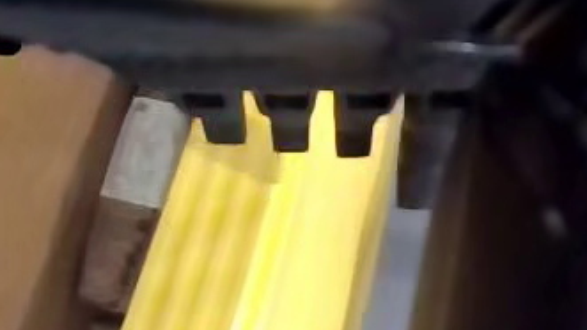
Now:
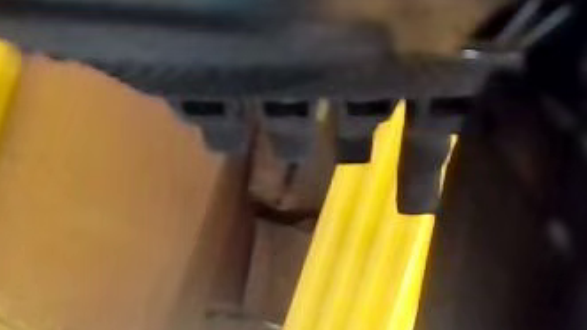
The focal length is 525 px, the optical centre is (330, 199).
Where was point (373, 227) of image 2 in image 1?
out of view
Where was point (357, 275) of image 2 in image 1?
out of view
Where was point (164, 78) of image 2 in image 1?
on the gripper
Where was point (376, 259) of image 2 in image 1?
out of view
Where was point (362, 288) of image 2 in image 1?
out of view
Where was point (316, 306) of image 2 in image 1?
out of view
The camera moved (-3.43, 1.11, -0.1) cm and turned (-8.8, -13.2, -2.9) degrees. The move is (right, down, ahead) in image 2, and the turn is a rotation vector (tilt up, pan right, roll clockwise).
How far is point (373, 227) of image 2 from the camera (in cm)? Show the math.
Match in image 1: out of view, so can't triangulate
Depth ≈ 21.9 cm
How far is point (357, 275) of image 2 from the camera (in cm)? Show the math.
Match in image 1: out of view, so can't triangulate
Depth ≈ 22.0 cm
